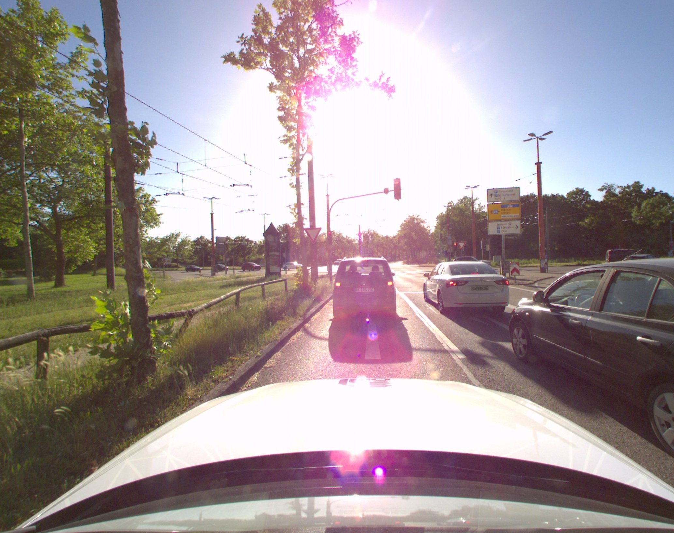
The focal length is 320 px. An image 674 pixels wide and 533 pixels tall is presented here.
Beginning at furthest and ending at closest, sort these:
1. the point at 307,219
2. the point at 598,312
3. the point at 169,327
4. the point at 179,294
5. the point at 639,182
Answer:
the point at 639,182, the point at 179,294, the point at 307,219, the point at 169,327, the point at 598,312

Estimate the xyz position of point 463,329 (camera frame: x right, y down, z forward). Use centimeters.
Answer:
(281, 136, 678)

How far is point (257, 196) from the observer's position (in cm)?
2302

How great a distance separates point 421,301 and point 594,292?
8185 mm

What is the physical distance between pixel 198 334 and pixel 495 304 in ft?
22.2

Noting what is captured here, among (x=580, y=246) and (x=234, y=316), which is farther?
(x=580, y=246)

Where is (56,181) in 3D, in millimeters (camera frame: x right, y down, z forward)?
(-23774, -7146, 28567)

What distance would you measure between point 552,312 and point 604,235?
7400 centimetres

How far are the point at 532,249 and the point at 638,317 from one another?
70.0 meters

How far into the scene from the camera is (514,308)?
4.77 metres

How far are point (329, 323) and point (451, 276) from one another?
350 cm

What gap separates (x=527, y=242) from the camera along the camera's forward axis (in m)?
62.1

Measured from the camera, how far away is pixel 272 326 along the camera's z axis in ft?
22.2

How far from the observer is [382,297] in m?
8.02

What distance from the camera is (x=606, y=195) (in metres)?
58.0

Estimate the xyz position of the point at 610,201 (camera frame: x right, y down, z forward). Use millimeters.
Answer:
(53633, -12532, 57675)

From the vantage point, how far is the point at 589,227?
56535 mm

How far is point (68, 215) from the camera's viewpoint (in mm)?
30745

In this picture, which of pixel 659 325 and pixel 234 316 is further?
pixel 234 316

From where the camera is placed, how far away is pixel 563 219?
2215 inches

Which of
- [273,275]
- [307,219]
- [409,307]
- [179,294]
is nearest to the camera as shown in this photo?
[409,307]

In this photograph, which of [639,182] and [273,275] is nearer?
[273,275]

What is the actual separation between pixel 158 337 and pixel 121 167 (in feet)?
6.67
